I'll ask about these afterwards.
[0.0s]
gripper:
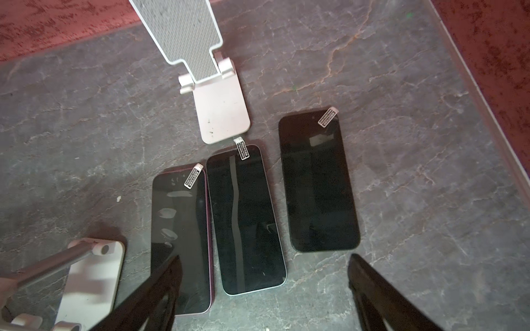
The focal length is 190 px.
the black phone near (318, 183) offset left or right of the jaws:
62 millimeters right.
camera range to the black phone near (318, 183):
210 millimeters.
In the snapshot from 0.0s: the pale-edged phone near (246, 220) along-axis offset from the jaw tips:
97 millimeters.
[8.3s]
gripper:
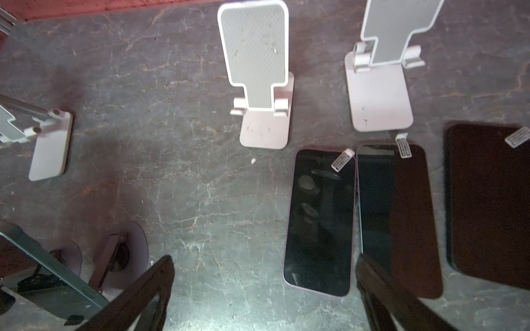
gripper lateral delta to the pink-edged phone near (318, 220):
63 millimeters right.
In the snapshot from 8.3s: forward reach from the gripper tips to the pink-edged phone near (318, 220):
99 millimeters.
